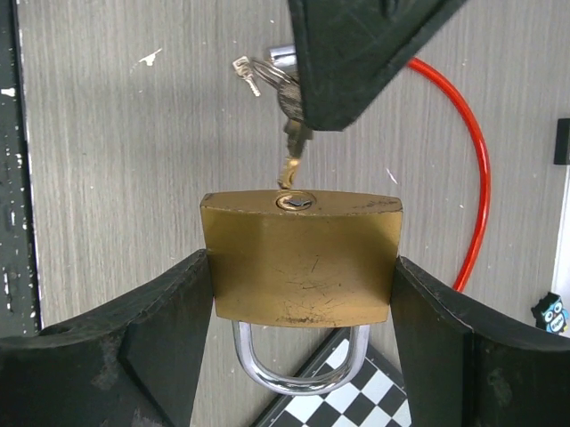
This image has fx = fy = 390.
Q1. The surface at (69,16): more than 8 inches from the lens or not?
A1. Yes

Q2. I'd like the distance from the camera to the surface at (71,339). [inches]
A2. 2.5 inches

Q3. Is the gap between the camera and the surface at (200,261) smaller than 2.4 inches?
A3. No

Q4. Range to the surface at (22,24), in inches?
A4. 13.0 inches

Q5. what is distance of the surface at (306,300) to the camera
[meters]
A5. 0.137 meters

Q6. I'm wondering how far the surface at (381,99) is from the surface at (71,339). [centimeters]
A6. 44.1 centimeters

